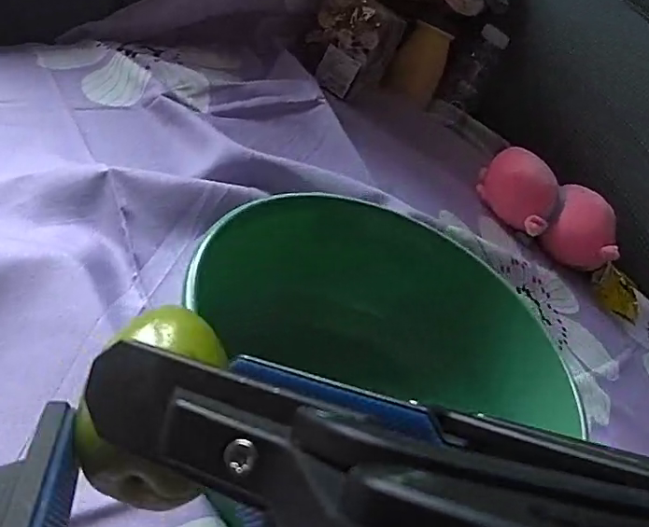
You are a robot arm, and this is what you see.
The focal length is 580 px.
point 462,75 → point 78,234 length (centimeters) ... 62.4
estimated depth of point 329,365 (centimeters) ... 32.1
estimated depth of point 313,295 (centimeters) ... 32.9
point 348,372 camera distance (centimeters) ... 32.4
